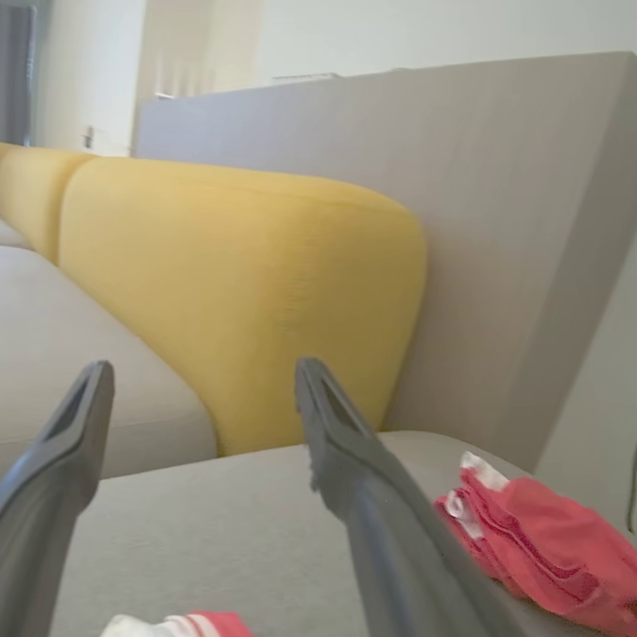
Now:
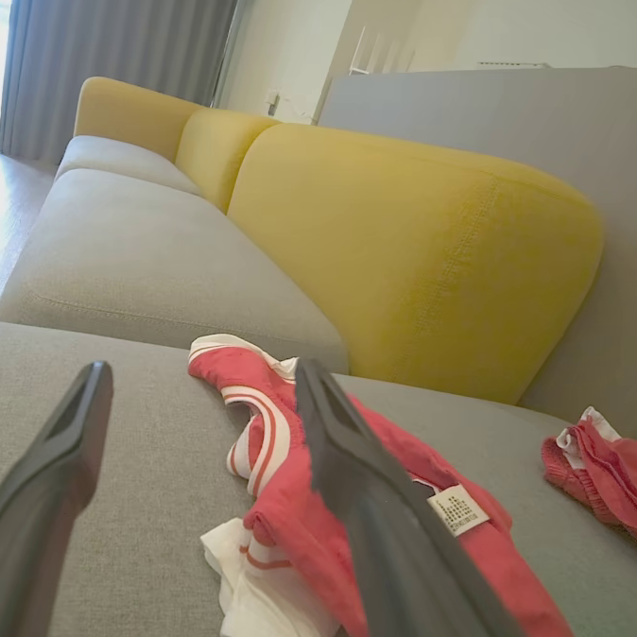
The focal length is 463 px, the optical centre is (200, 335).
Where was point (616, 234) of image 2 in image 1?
[435, 235]
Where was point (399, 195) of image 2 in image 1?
[223, 230]
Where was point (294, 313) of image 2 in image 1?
[138, 385]
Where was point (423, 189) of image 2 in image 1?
[246, 222]
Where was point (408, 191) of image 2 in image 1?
[232, 225]
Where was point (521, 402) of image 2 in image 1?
[388, 415]
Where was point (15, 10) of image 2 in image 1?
out of view
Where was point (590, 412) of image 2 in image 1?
[470, 459]
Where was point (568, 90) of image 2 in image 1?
[361, 98]
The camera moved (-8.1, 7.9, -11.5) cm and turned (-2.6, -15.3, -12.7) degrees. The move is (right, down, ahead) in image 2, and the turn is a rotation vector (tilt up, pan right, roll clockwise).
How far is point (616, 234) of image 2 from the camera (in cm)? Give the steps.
In image 1: (435, 235)
Lens distortion: too large to triangulate
Depth by eye ~ 72.6 cm
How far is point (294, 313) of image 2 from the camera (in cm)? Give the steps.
In image 1: (138, 385)
Lens distortion: small
Corrected for the turn = (138, 385) rotated by (2.6, 15.3, 12.7) degrees = (254, 363)
Disparity in y = 363 - 313 = 50 px
Pixels from centre = 363 - 335 = 28 px
Depth = (focal length * move down - pixels from centre * move ahead) / disparity = (463 * 7.9 - 28 * (-11.5)) / 50 = (3657.7 - (-322)) / 50 = 3979.7 / 50 = 79.6 cm
